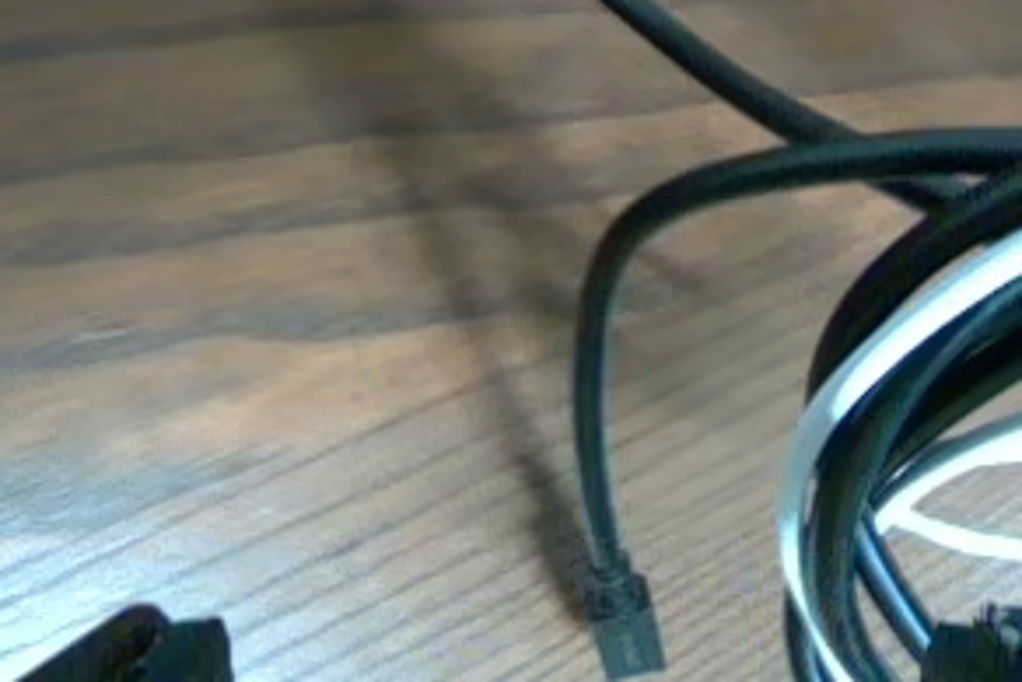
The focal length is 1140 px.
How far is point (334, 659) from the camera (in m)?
0.170
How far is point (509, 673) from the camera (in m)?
0.187
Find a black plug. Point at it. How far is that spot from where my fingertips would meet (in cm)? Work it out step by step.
Where the fingertips would meet: at (570, 672), depth ~ 9.5 cm
Black plug: at (617, 599), depth ~ 19.3 cm
Forward = object depth - fingertip depth = 19.3 - 9.5 = 9.8 cm
Right of the fingertips ~ 0.7 cm
Down from the fingertips ~ 2.2 cm
Straight-line distance = sqrt(forward**2 + right**2 + down**2) = sqrt(9.8**2 + 0.7**2 + 2.2**2) = 10.1 cm
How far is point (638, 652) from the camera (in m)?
0.194
